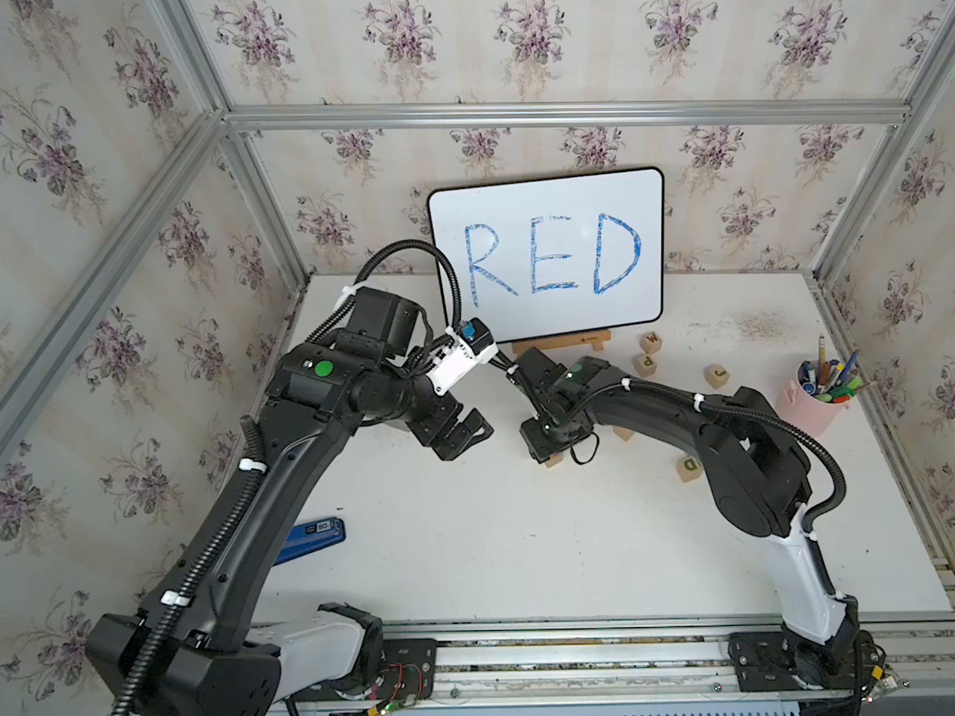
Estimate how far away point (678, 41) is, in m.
0.913
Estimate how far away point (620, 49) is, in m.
0.917
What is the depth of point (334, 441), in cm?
47.3
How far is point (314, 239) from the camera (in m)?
1.181
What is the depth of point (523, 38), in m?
0.901
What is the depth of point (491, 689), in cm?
73.5
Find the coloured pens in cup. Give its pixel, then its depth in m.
(827, 381), 0.928 m
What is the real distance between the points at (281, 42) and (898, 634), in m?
1.290
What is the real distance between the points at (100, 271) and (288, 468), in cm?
46.3
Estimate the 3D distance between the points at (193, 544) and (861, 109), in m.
1.125
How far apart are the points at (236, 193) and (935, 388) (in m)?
1.298
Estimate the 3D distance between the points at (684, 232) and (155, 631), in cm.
106.6
